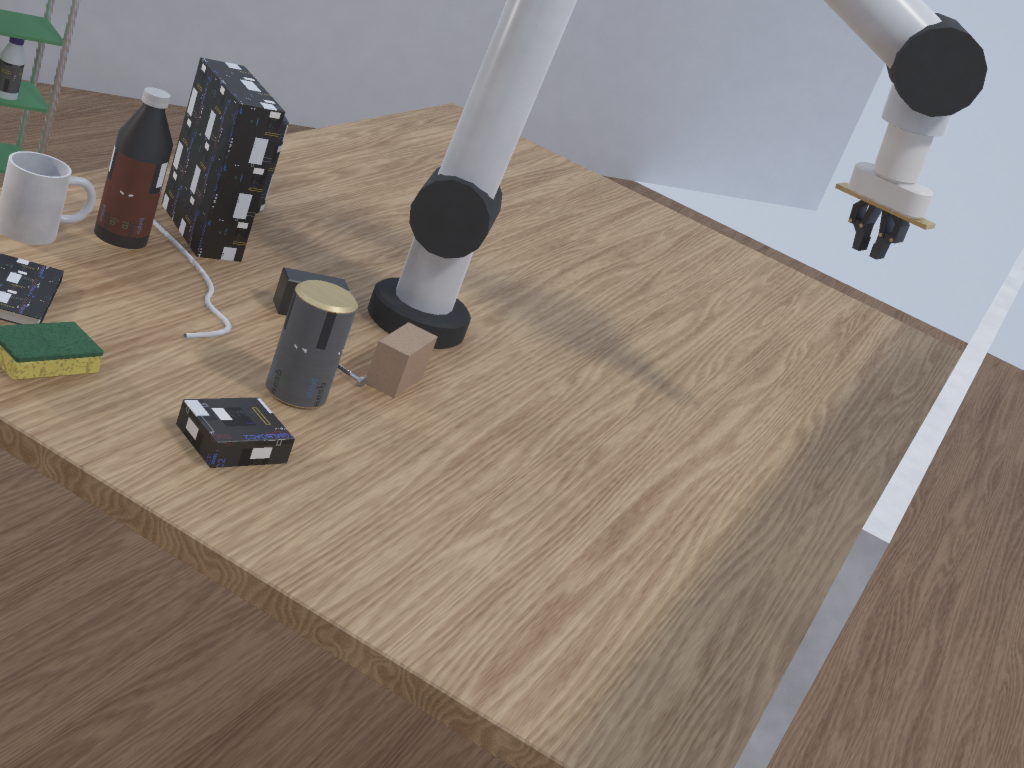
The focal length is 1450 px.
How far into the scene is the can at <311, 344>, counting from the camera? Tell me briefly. The depth of the can at <311, 344> is 1.5 meters.
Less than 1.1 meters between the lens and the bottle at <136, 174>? No
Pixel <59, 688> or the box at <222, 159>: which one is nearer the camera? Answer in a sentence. Checking pixel <59, 688> against the box at <222, 159>, the one with less depth is the box at <222, 159>.
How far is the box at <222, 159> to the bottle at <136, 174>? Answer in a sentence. The distance from the box at <222, 159> to the bottle at <136, 174> is 0.1 meters.
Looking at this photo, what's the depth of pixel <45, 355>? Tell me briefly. The range from the camera to pixel <45, 355> is 1.4 meters.
